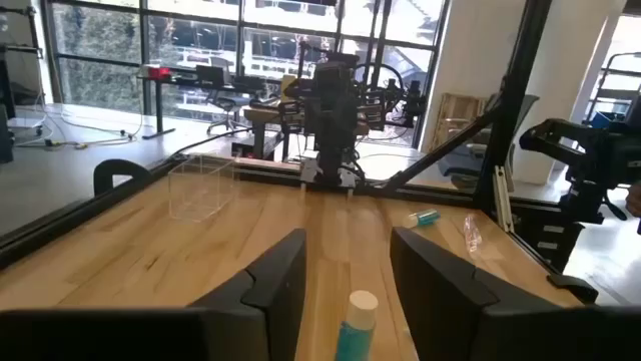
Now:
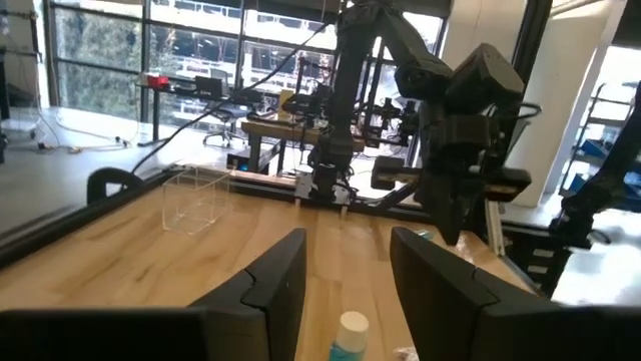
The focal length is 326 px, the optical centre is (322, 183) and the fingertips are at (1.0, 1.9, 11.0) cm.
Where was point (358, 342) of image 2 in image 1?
[368, 320]
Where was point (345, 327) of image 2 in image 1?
[354, 305]
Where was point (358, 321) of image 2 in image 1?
[368, 300]
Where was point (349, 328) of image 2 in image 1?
[358, 306]
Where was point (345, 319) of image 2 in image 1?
[354, 298]
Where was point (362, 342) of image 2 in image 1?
[372, 320]
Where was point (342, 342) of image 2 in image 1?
[351, 321]
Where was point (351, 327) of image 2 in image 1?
[360, 305]
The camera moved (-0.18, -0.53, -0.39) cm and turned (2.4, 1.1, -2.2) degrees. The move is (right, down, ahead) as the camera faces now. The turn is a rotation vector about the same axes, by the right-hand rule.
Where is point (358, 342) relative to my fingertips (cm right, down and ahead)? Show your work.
Match in image 1: (368, 320)
Lens distortion: small
With the camera's turn undone = (368, 320) rotated by (-2.4, -1.1, 2.2) degrees = (357, 338)
Shift in y = 338 - 342 = -4 px, too small to triangulate
Depth by eye: about 24.4 cm
Right of the camera = (x - centre x) * depth / focal length = (358 - 322) * 24.4 / 326 = 2.7 cm
Down from the camera = (y - centre y) * depth / focal length = (342 - 183) * 24.4 / 326 = 11.9 cm
From the fingertips = (right, down, depth) - fingertips = (2.7, 11.9, 24.4) - (1.0, 1.9, 11.0) = (1.7, 10.0, 13.4) cm
Is that point where the fingertips would close? no
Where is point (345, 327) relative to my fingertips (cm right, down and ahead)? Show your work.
Match in image 1: (354, 305)
Lens distortion: small
With the camera's turn undone = (354, 305) rotated by (-2.4, -1.1, 2.2) degrees = (343, 322)
Shift in y = 322 - 327 = -5 px, too small to triangulate
Depth by eye: about 24.5 cm
Right of the camera = (x - centre x) * depth / focal length = (345 - 322) * 24.5 / 326 = 1.7 cm
Down from the camera = (y - centre y) * depth / focal length = (327 - 183) * 24.5 / 326 = 10.8 cm
From the fingertips = (right, down, depth) - fingertips = (1.7, 10.8, 24.5) - (1.0, 1.9, 11.0) = (0.7, 8.9, 13.5) cm
Is that point where the fingertips would close? no
